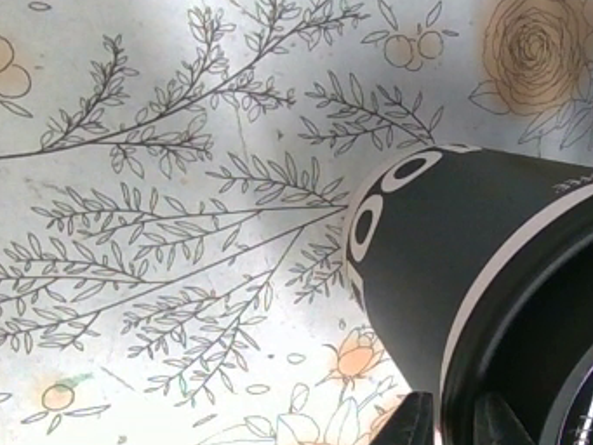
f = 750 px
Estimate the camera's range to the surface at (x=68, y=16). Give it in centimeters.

20.4cm.

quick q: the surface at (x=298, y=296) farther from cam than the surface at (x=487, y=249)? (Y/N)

Y.

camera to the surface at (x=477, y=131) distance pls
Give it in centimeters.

24.3cm.

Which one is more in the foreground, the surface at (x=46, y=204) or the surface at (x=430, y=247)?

The surface at (x=430, y=247).

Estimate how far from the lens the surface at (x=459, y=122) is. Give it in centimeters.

24.0cm.

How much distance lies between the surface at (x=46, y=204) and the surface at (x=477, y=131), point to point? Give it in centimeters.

12.8cm.

